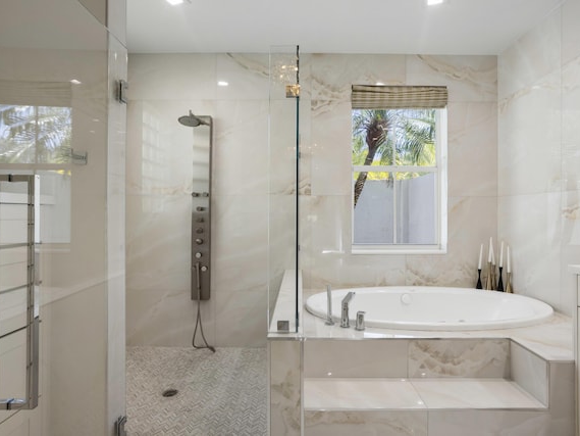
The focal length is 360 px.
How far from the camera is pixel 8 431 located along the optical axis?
0.84m

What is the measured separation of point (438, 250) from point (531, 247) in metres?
0.71

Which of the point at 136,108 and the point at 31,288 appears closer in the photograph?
the point at 31,288

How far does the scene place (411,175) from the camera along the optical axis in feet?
10.8

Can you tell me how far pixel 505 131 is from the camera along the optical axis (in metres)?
3.02

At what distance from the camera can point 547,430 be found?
165 cm

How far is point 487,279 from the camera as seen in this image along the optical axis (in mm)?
3051

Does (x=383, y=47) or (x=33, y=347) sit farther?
(x=383, y=47)

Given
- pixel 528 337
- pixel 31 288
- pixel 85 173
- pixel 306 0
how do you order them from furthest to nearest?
pixel 306 0 > pixel 528 337 > pixel 85 173 > pixel 31 288

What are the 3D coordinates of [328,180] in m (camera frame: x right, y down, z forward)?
(0.34, -0.33, 3.12)

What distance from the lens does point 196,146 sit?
2.97 metres

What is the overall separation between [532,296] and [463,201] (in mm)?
908

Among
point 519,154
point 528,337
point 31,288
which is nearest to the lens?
point 31,288

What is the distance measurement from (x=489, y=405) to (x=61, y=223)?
6.19ft

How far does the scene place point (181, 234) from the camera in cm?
304

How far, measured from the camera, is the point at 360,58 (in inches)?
122

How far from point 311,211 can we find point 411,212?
37.2 inches

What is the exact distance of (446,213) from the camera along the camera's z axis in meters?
3.13

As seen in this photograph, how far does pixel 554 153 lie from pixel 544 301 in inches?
41.7

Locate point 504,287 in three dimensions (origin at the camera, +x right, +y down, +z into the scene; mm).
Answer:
(1798, 582, 2994)

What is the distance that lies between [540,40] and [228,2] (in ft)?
7.29

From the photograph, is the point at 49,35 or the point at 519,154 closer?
the point at 49,35

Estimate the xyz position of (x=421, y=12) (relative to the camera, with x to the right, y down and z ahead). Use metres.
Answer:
(0.90, -1.41, 2.46)
